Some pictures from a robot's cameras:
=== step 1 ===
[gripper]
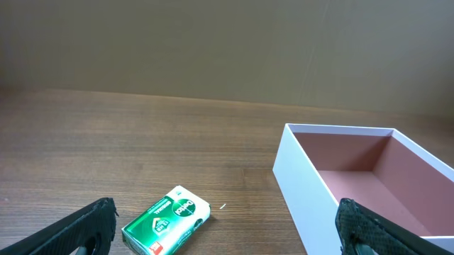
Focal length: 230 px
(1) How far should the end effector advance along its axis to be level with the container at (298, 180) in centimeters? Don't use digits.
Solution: seventeen centimetres
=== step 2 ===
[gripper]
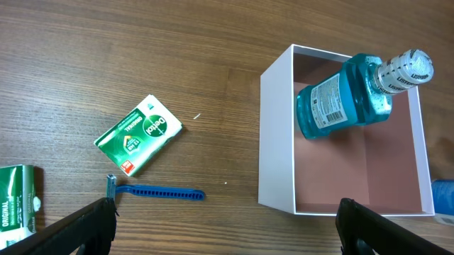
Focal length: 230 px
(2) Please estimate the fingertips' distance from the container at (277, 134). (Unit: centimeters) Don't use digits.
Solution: nineteen centimetres
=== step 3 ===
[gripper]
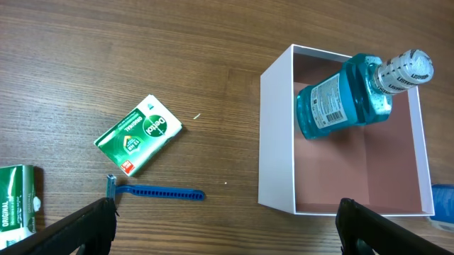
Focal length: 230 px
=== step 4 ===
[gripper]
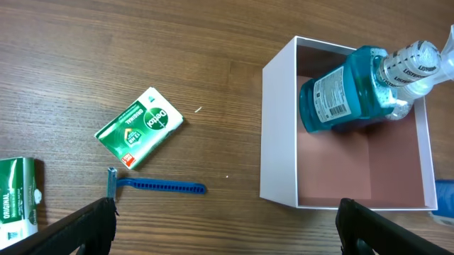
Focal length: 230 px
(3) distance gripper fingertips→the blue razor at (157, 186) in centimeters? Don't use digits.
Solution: twenty-one centimetres
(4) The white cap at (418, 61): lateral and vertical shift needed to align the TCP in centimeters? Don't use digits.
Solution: right: sixteen centimetres / up: four centimetres
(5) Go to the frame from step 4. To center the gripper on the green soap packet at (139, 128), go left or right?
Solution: left
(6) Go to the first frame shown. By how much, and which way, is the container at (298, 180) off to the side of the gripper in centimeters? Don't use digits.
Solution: right: nine centimetres
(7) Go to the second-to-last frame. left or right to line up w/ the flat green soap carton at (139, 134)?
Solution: left
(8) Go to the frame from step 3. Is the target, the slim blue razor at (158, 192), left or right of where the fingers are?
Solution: left
